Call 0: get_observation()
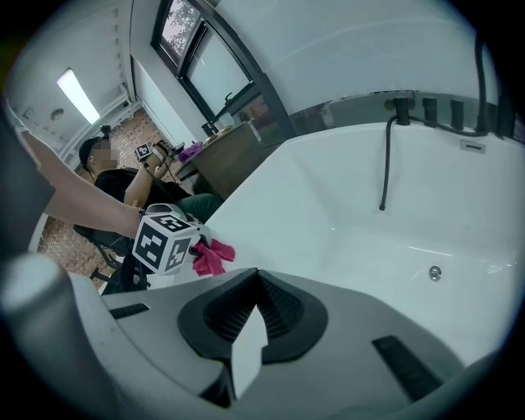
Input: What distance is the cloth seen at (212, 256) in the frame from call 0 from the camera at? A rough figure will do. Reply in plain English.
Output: The cloth seen at (212, 256) in the frame from call 0 has a depth from the camera of 29 cm.
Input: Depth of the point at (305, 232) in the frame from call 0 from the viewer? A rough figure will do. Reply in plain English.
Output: The estimated depth of the point at (305, 232) in the frame from call 0 from the camera is 51 cm.
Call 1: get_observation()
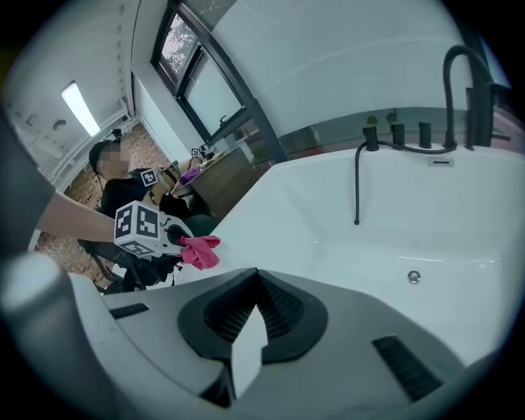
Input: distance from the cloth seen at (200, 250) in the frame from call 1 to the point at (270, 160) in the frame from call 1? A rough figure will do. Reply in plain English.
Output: The vector from the cloth seen at (200, 250) in the frame from call 1 to the point at (270, 160) in the frame from call 1 has a length of 116 cm.
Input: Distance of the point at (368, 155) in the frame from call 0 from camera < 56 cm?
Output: yes
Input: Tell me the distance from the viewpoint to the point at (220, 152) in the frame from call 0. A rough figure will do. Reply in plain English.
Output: The point at (220, 152) in the frame from call 0 appears at a camera distance of 64 cm.
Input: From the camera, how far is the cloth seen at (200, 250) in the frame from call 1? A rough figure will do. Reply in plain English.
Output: In camera coordinates, the cloth seen at (200, 250) in the frame from call 1 has a depth of 28 cm.
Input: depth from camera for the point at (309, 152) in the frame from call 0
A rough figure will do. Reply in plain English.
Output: The scene depth at the point at (309, 152) in the frame from call 0 is 46 cm.
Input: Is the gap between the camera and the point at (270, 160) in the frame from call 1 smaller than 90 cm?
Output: no
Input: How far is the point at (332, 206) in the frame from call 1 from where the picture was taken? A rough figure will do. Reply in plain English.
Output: The camera sees the point at (332, 206) in the frame from call 1 at a depth of 50 cm.
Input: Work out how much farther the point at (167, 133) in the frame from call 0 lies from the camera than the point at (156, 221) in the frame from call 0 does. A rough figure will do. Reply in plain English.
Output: The extra depth of the point at (167, 133) in the frame from call 0 over the point at (156, 221) in the frame from call 0 is 161 cm.
